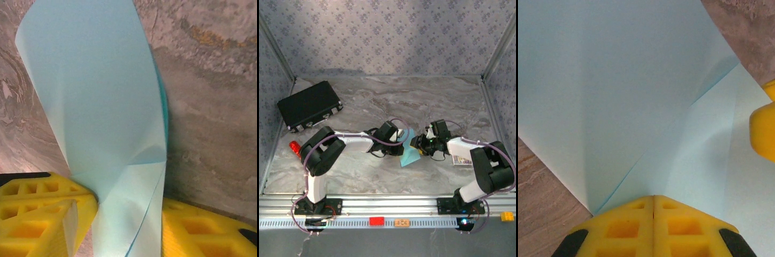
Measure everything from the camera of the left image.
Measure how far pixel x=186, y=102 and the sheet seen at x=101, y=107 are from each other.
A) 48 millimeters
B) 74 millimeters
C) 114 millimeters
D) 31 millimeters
A
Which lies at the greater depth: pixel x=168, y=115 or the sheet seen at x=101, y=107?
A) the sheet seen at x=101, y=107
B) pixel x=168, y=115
A
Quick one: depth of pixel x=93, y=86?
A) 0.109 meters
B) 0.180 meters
A
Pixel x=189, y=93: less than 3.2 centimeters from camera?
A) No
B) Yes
A
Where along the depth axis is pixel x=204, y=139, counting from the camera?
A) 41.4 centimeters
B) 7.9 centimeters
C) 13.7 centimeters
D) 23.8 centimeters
B
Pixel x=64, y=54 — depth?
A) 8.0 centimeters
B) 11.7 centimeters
B
